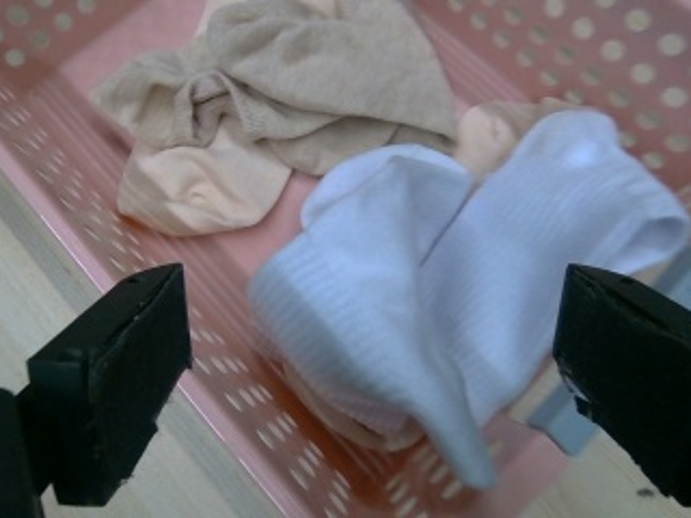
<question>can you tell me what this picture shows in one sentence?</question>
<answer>a black two-jawed gripper is positioned over a pink plastic basket with holes in its sides, holding white, beige and pale peach socks.</answer>
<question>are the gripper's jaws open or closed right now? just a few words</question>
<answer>they're open</answer>
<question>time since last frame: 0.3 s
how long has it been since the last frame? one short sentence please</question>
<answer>it's been 0.3 s since the last frame.</answer>
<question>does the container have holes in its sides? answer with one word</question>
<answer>yes</answer>
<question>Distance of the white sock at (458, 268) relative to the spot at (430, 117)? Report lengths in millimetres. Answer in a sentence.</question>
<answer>The direct distance between the spot at (430, 117) and the white sock at (458, 268) works out to 78 mm.</answer>
